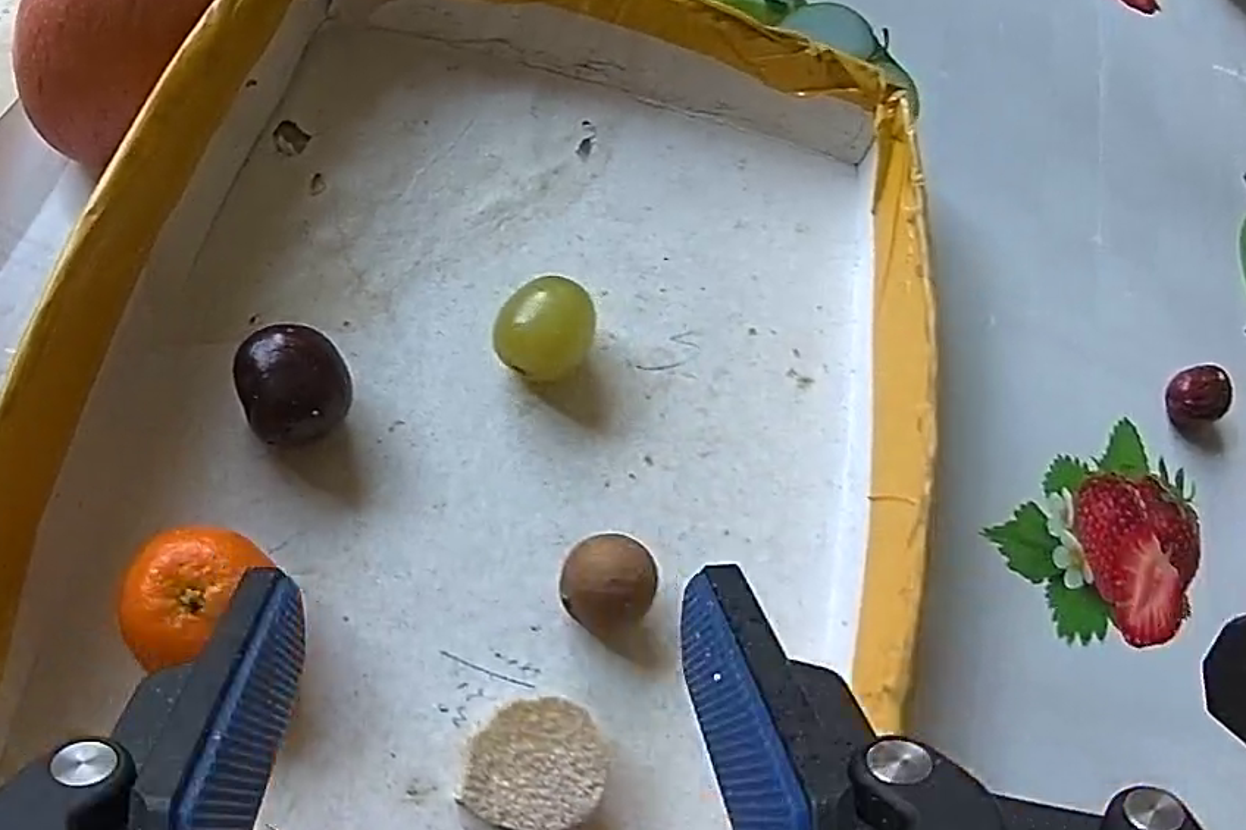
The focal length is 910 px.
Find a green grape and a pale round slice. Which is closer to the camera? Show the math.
Green grape: at (547, 322), depth: about 21.4 cm
Pale round slice: at (538, 760), depth: about 17.2 cm
Comparison: 17.2 < 21.4
Closer: pale round slice
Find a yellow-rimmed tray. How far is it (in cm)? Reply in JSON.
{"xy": [400, 122], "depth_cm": 25.7}
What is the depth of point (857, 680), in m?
0.18
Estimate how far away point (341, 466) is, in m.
0.21
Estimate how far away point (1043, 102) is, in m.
0.28
